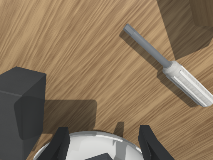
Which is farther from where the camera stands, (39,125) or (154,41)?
(39,125)

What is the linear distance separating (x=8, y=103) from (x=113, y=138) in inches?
4.62

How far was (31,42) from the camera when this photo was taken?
143mm

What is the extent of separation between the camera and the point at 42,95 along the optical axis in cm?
16.5

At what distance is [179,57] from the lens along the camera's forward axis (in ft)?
0.48

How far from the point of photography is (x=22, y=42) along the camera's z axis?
143 mm

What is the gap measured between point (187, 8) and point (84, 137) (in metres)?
0.21

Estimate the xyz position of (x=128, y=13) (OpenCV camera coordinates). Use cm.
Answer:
(2.3, -6.7, 12.8)

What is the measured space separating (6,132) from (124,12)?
6.92 inches

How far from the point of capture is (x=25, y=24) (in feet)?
0.44

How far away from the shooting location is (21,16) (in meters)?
0.13

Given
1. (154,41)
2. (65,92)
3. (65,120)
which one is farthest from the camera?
(65,120)

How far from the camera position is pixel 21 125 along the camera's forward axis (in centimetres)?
12.9

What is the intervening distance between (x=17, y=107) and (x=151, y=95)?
0.498ft

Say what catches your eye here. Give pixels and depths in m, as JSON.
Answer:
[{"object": "bowl", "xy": [100, 147], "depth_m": 0.212}, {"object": "block", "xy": [14, 112], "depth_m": 0.122}, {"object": "screwdriver", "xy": [175, 72], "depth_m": 0.135}]

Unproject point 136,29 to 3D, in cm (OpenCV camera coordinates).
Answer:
(3.2, -5.3, 13.4)

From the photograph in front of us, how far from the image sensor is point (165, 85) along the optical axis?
0.535ft
